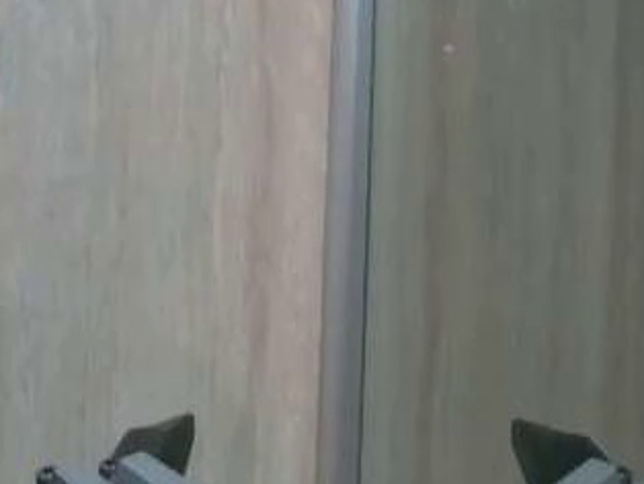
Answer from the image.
Query: I need to know which is nearer the camera, the point at 132,152 or the point at 339,400. Reply in plain English.
Result: That's the point at 132,152.
Query: Which is farther out, the point at 271,132 or the point at 612,308? Reply in plain English.
Result: Farther: the point at 271,132
Query: the depth at the point at 165,181? Round it. Reply in plain English.
Result: Maybe 22 in.
Query: Tell me how far into the scene the point at 626,206 sits, measured from the camera. Round it. Reply in plain English.
Result: That's 20 in.
Query: Find the distance between the point at 620,62 and the camera. Round it. Reply in plain English.
Result: The camera is 20 in from the point at 620,62.
Query: What's the as-the-crow-flies distance from the point at 612,308 to the point at 165,181? Round it. Reply in plain English.
Result: Around 14 in, point to point.
